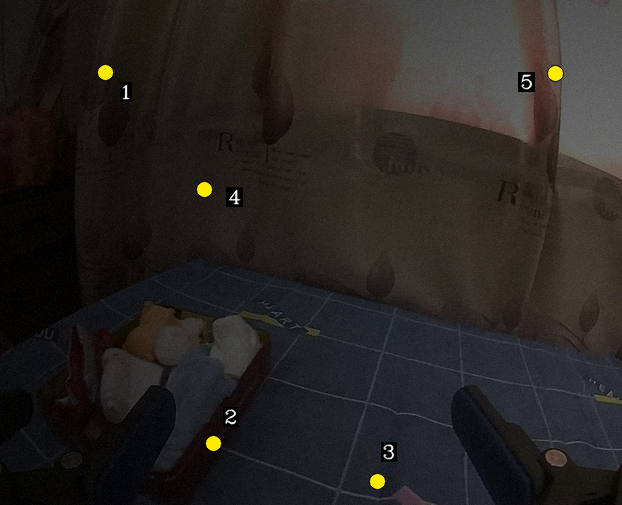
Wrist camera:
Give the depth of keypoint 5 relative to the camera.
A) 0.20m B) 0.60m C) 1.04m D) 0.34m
D
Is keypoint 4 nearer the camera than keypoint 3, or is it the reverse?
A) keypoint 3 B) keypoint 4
A
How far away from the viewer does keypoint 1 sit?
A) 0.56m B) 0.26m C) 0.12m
A
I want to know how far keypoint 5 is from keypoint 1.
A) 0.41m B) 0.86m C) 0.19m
B
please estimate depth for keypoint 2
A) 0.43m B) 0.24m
B
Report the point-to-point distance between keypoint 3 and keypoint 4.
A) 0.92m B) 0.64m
B
